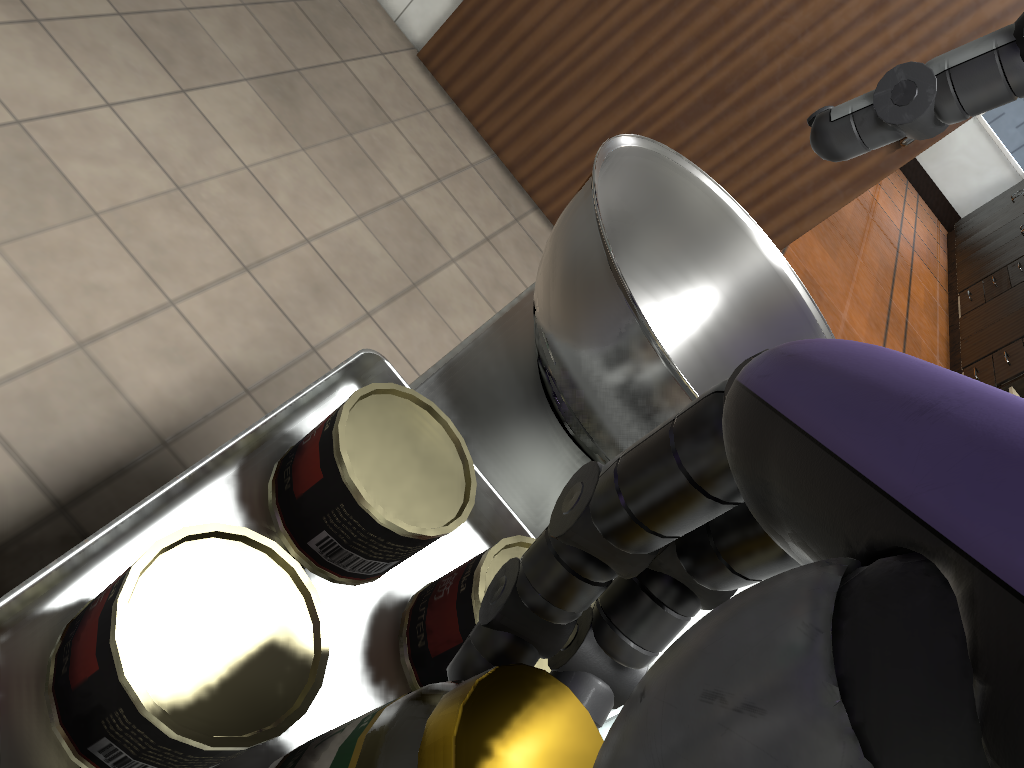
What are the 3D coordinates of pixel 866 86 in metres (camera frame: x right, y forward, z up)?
(0.872, 2.178, 0.732)

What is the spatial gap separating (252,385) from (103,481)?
0.34 m

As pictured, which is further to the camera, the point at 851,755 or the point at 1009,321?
the point at 1009,321

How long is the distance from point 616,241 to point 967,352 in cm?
521.7

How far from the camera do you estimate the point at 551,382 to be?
525 mm

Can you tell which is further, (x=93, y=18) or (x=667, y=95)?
(x=667, y=95)

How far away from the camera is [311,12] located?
7.728 feet

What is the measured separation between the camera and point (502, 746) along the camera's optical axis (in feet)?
0.80

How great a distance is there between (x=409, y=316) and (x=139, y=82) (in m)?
0.72

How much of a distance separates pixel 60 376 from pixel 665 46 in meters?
1.71

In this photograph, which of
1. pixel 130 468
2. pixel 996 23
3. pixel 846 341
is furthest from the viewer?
pixel 996 23

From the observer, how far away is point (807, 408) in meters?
0.17

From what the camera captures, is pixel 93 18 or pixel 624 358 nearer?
pixel 624 358

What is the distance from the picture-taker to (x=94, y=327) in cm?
141.2

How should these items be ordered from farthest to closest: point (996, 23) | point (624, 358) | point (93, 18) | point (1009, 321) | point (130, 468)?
point (1009, 321), point (996, 23), point (93, 18), point (130, 468), point (624, 358)

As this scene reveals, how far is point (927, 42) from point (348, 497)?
7.223 feet

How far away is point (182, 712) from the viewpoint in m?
0.26

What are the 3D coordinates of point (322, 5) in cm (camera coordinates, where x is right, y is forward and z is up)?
(-51.6, 241.3, 103.1)

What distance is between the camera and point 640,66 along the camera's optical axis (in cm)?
237.5

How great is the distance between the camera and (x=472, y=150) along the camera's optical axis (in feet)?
8.46

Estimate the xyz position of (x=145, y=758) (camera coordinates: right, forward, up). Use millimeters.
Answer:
(-110, 267, -113)

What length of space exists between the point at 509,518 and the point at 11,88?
151.5 centimetres

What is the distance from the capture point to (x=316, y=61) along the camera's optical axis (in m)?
2.25
